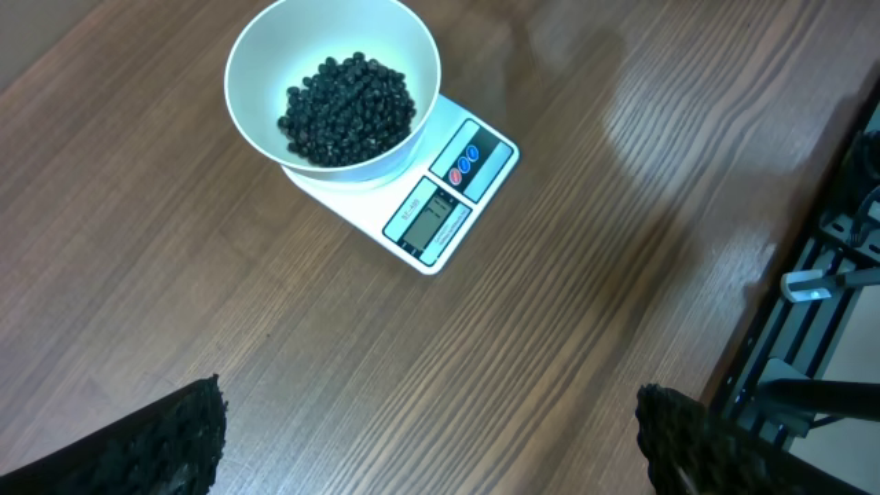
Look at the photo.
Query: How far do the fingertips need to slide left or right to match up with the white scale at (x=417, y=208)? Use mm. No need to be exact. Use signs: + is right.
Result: -22
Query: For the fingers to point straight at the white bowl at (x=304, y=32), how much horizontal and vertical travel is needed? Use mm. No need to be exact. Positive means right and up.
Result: (-120, 72)
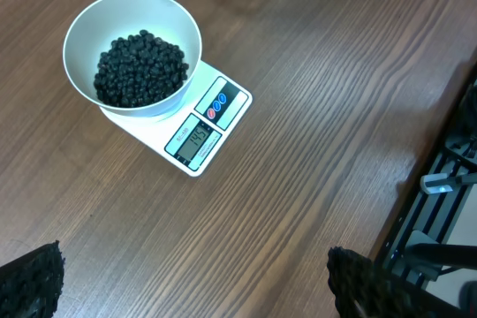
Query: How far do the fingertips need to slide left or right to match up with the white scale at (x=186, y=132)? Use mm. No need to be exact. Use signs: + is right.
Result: -23
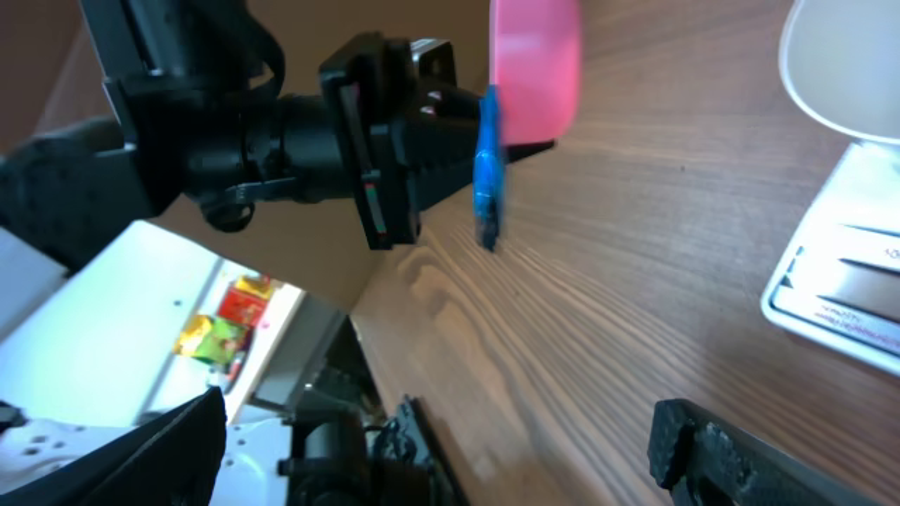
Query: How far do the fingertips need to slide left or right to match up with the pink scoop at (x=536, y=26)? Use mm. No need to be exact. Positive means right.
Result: 35
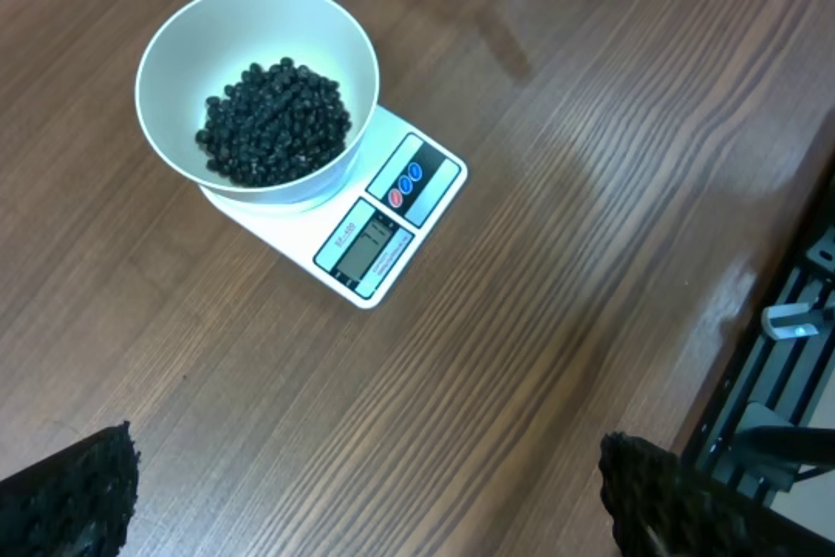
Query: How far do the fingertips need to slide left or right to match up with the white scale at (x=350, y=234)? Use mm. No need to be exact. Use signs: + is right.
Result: -24
